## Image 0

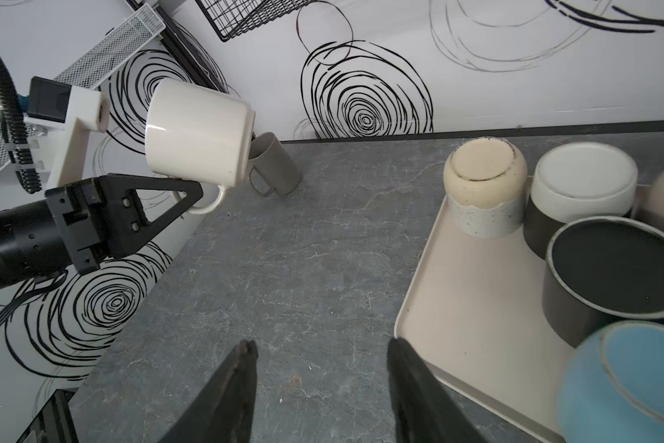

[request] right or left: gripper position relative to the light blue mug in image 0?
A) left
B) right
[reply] A
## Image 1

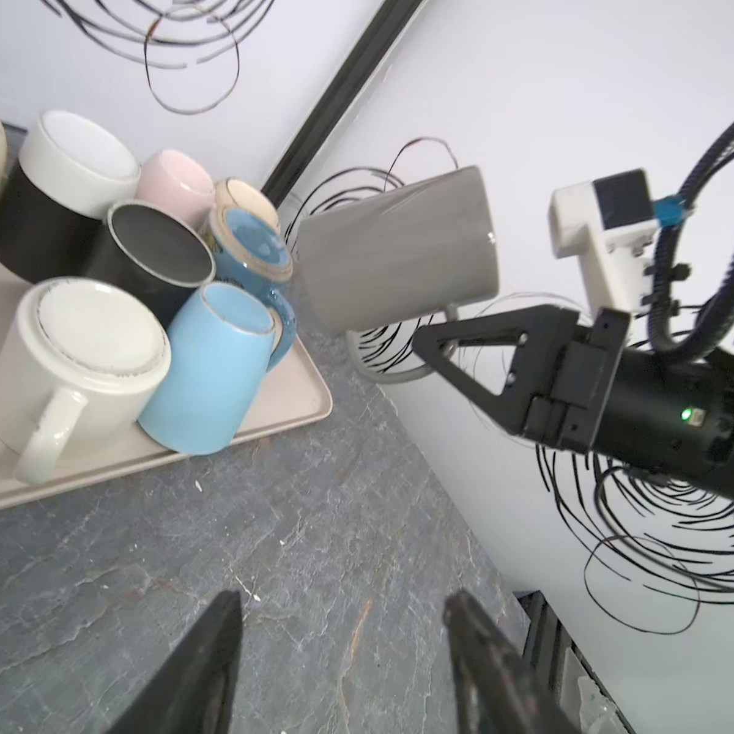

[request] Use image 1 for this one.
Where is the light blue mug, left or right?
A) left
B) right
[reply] A
